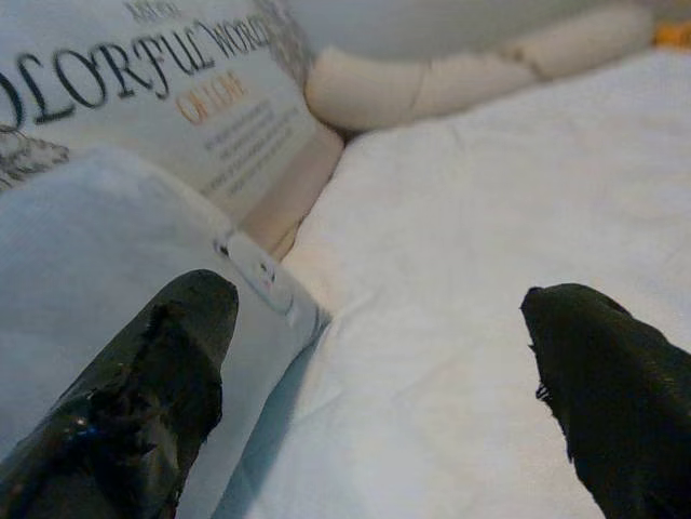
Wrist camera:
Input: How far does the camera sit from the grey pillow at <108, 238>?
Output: 0.272 metres
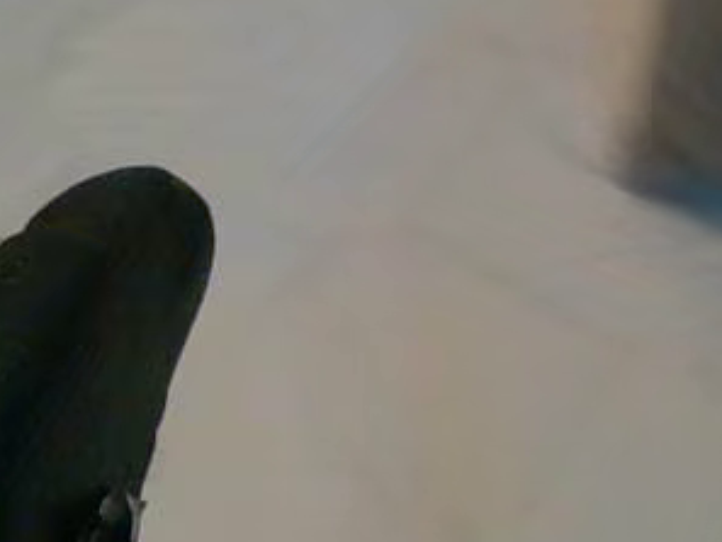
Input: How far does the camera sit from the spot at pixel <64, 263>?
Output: 0.079 metres
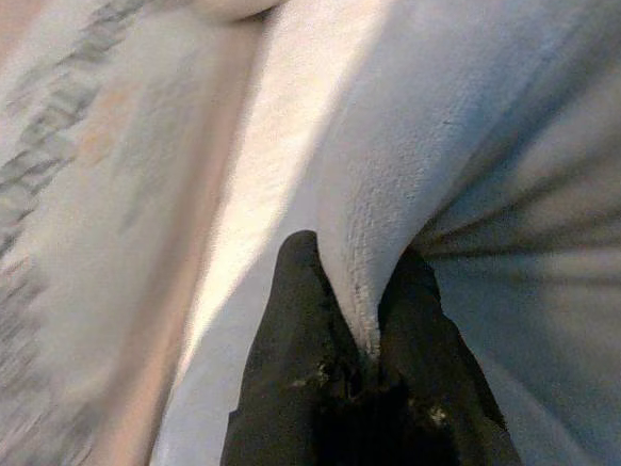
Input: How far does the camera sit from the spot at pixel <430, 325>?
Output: 0.063 metres
